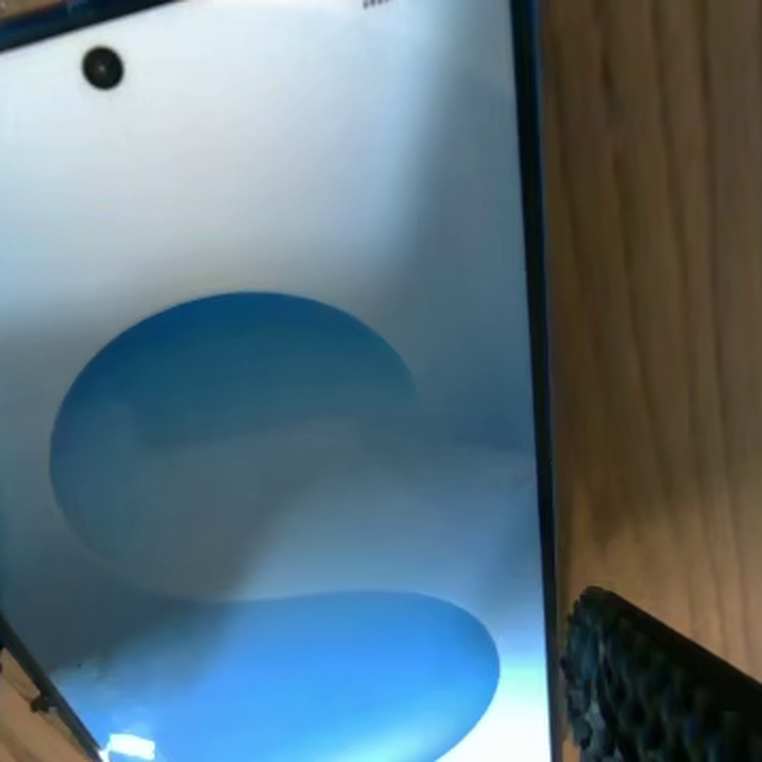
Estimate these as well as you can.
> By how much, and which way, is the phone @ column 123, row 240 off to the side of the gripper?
left 1.5 centimetres
